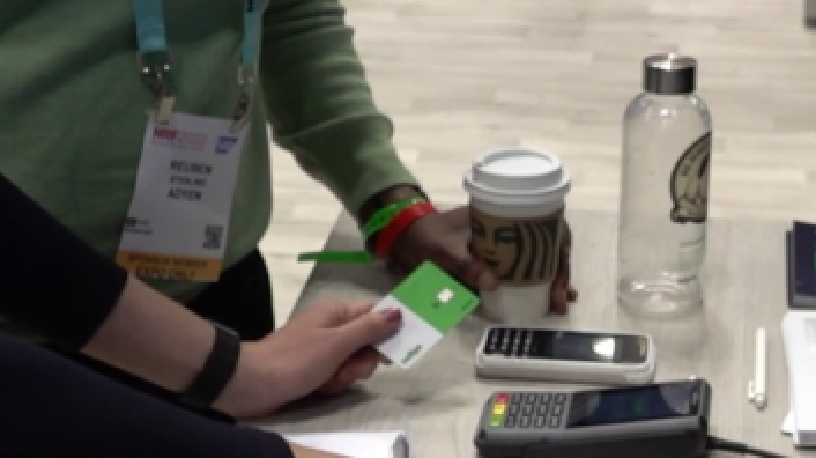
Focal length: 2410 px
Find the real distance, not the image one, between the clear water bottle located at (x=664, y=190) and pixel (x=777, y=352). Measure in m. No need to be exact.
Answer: 0.24
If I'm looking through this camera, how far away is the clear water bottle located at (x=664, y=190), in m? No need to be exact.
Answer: 2.07
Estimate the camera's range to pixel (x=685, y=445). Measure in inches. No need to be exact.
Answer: 68
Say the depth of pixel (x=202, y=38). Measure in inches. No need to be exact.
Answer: 71
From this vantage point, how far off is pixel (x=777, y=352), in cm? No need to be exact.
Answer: 189
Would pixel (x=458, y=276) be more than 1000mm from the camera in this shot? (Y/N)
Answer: Y.
